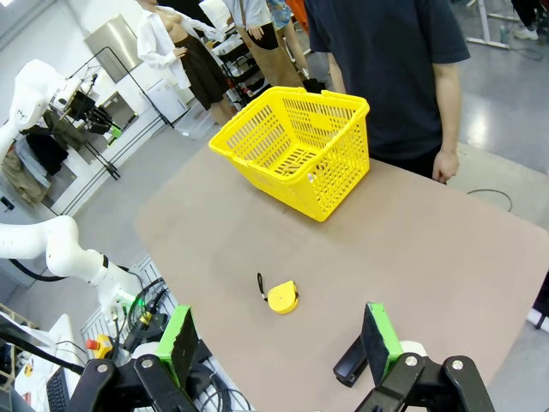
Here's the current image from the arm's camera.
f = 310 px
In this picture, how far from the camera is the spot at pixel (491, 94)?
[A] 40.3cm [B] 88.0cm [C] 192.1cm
C
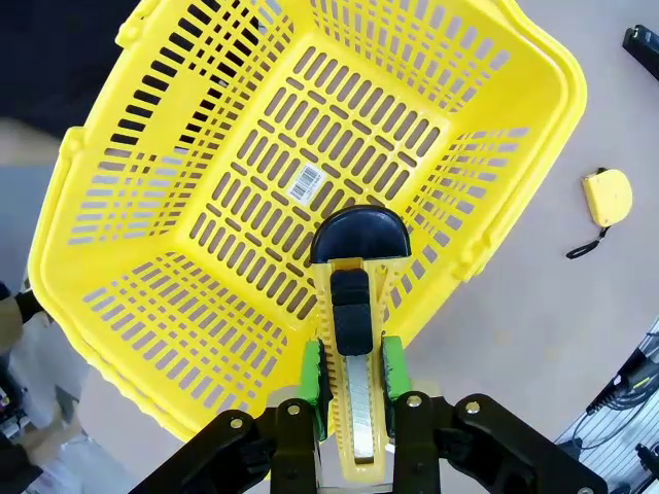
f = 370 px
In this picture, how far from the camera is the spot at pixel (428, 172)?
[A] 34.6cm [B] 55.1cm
A
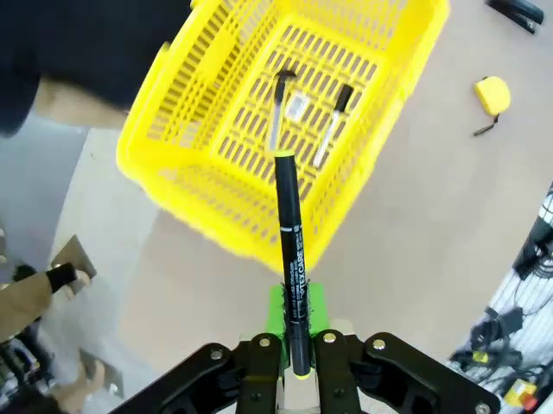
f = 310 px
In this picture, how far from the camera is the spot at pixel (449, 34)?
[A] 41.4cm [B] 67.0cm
A
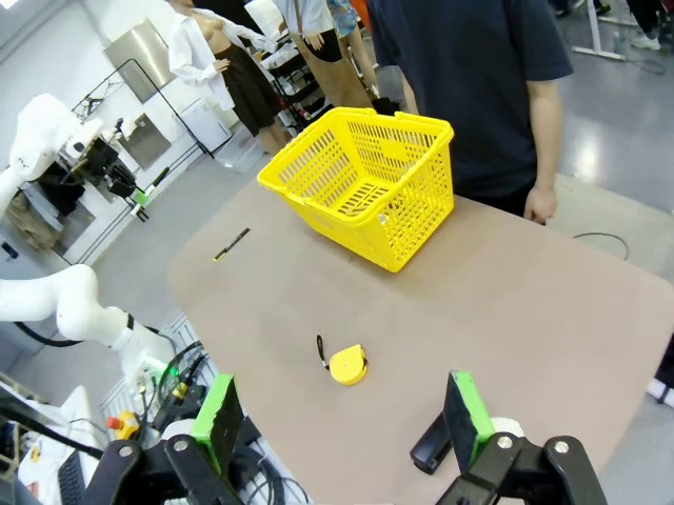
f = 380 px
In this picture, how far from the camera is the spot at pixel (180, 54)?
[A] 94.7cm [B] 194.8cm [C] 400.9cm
B
